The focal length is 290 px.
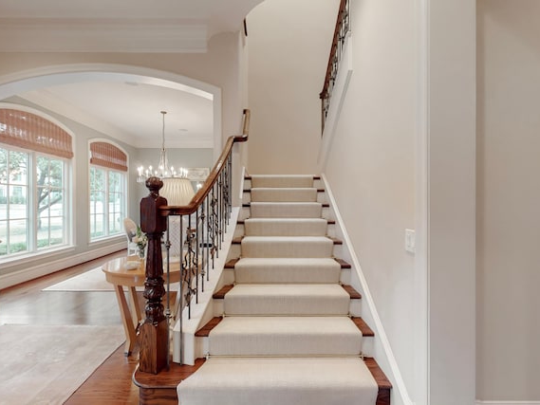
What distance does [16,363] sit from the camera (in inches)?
88.5

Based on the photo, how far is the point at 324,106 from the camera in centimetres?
415

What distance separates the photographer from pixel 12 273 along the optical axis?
4385 mm

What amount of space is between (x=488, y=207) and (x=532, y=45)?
2.83ft

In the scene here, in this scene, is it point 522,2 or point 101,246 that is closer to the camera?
point 522,2

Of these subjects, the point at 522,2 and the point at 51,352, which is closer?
the point at 522,2

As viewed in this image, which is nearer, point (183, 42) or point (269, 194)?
point (183, 42)

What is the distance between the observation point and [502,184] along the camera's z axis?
154 cm

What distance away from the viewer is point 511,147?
1541mm

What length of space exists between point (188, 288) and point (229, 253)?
0.70 meters

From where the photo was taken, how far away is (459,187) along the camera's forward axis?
4.73ft

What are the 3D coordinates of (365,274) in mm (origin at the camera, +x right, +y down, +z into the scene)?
(730, 551, 2268)

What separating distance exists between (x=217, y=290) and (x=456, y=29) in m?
2.18

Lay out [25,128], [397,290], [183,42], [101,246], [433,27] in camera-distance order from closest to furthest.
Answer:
[433,27] → [397,290] → [183,42] → [25,128] → [101,246]

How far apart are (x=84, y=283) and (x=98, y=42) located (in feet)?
11.4

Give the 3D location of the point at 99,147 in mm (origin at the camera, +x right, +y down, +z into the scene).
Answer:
(-3838, -1235, 6540)

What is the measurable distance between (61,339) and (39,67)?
2.72 m

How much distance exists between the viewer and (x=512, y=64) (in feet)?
5.06

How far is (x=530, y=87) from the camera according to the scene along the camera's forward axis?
5.07 feet

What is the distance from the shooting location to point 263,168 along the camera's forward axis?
488 centimetres

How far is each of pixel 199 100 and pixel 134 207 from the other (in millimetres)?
4200

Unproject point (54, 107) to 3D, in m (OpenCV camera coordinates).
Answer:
(-3.82, -1.68, 5.14)

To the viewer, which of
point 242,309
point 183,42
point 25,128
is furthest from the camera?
point 25,128
